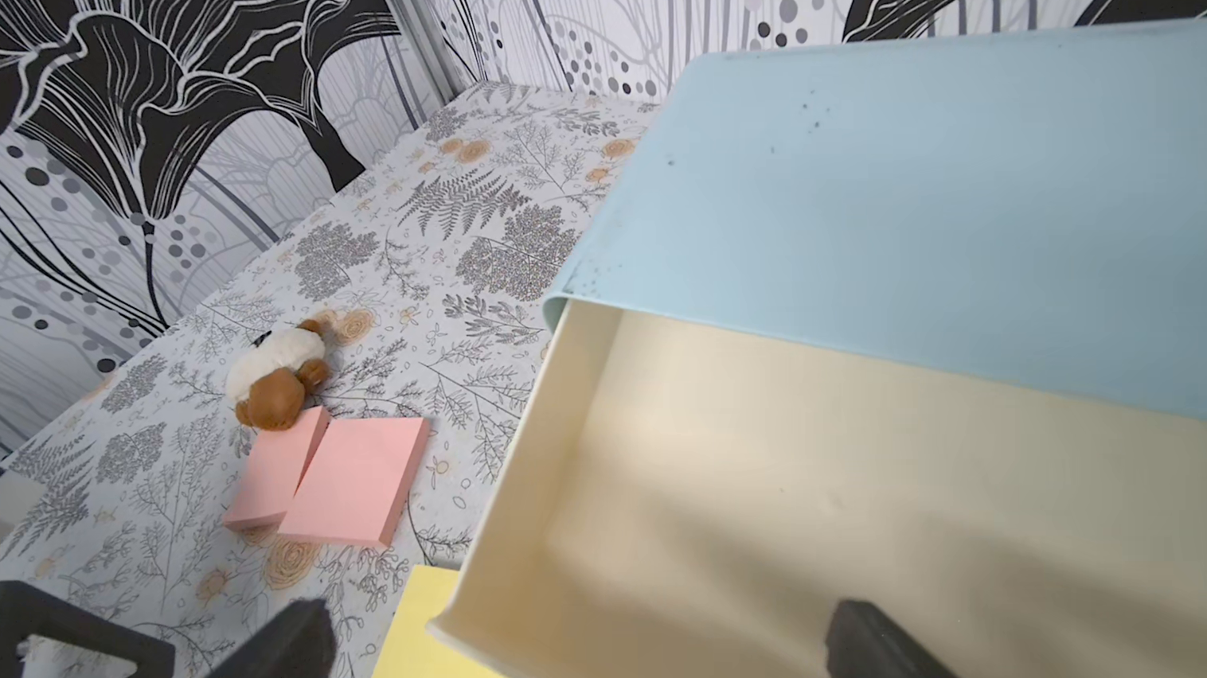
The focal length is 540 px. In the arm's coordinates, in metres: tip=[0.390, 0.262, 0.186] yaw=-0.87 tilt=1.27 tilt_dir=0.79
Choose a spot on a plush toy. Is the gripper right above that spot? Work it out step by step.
Plush toy: at (281, 370)
Going straight down, the gripper lands at: (590, 640)
Error right in the image ~ -0.269 m
Error up in the image ~ 0.227 m
Image right, in the arm's axes = (cos(yaw), sin(yaw)) = (cos(-0.87), sin(-0.87)) = (0.645, -0.764)
Image up, in the arm's axes = (-sin(yaw), cos(yaw)) = (0.764, 0.645)
Move = error right * image right + error up * image up = -0.269 * (0.645, -0.764) + 0.227 * (0.764, 0.645) = (0.000, 0.352) m
New position = tip + move = (0.390, 0.262) + (0.000, 0.352) = (0.390, 0.614) m
Distance to move = sqrt(0.000**2 + 0.352**2) = 0.352 m
Lined up (within 0.02 m)? 0.352 >= 0.02, so no
